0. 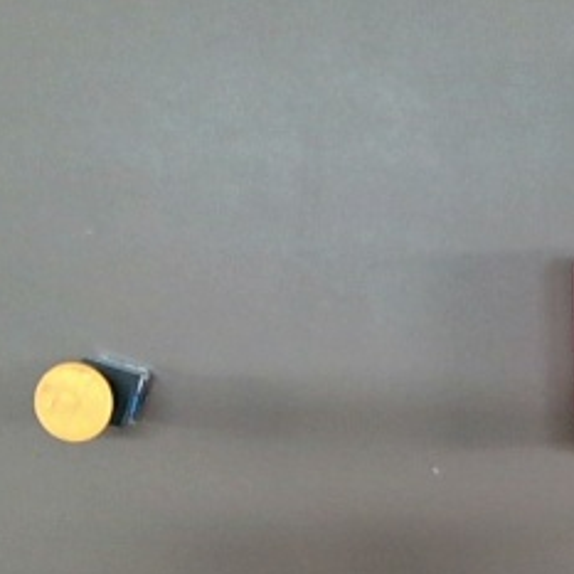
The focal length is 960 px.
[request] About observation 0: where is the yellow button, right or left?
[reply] left
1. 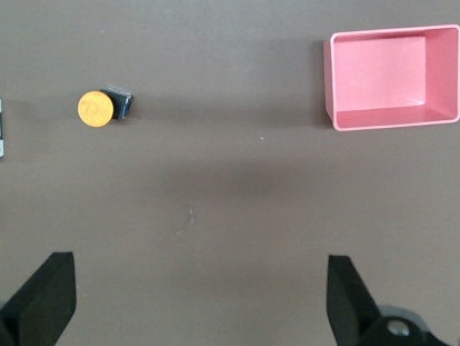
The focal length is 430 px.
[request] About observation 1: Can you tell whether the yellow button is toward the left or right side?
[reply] left
